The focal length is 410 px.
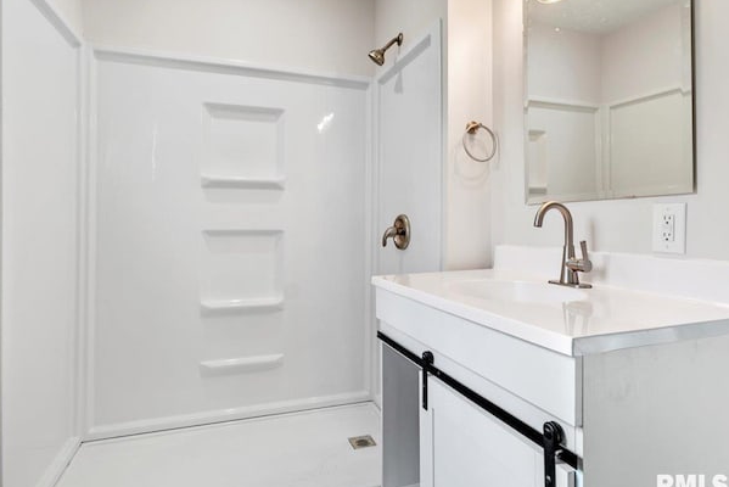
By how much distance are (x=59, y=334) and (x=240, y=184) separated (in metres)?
0.90

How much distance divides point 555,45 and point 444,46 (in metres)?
0.36

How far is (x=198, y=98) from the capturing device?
1.85 m

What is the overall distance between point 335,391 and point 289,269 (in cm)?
66

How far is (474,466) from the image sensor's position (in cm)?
77

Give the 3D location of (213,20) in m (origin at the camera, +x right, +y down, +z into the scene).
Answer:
(-0.67, -1.00, 1.86)

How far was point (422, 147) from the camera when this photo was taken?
1.60m

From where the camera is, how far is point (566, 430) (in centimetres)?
57

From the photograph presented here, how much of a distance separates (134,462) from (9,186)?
1.08 metres

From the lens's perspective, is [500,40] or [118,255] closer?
[500,40]

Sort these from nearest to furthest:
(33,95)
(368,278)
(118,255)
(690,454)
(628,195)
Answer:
(690,454)
(628,195)
(33,95)
(118,255)
(368,278)

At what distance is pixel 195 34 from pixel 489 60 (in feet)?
4.19

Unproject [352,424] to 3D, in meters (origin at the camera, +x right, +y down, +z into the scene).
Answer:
(-0.06, 0.82, 1.87)

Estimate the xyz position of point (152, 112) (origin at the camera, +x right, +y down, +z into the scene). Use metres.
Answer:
(-0.91, -0.56, 1.78)

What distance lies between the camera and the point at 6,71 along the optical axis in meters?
1.14

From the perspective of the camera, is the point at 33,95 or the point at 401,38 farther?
the point at 401,38

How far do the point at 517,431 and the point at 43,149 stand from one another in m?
1.62

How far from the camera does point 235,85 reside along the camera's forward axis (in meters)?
1.89

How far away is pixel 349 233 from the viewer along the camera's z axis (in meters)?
2.08

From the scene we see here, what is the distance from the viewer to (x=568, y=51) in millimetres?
1198

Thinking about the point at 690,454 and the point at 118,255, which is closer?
the point at 690,454

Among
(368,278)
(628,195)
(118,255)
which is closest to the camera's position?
(628,195)

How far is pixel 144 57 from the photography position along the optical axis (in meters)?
1.76
